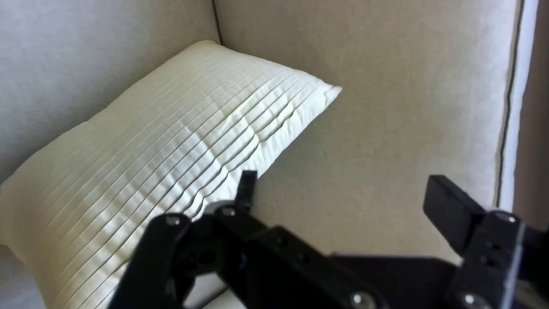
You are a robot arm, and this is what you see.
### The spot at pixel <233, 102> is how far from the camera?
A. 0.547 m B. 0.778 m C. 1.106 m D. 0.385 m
D

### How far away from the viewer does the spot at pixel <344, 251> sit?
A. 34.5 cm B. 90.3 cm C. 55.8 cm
C

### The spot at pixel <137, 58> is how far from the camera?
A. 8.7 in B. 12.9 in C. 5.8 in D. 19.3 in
D

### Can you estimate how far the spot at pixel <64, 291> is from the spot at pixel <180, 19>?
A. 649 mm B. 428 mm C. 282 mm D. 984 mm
B

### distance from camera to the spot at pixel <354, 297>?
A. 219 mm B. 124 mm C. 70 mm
C

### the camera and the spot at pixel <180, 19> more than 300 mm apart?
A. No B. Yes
B

